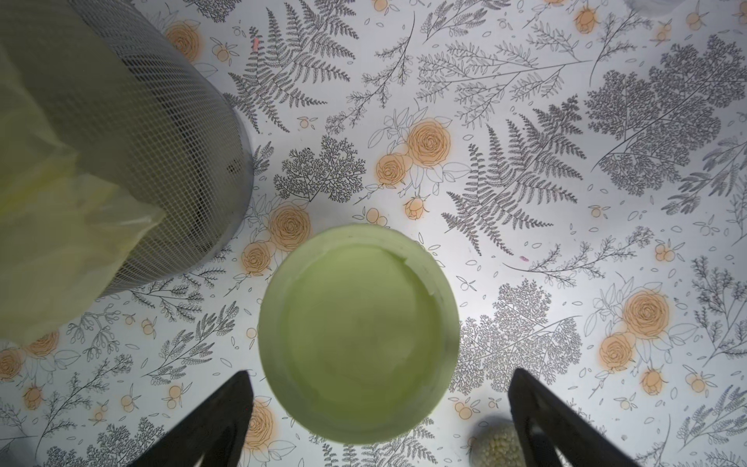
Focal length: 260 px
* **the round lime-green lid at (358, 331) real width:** 79mm.
